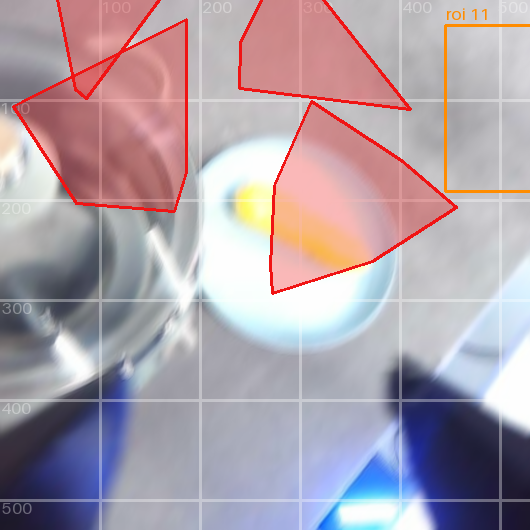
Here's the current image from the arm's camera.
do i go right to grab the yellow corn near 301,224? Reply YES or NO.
YES
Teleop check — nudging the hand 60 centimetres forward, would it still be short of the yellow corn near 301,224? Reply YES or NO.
NO
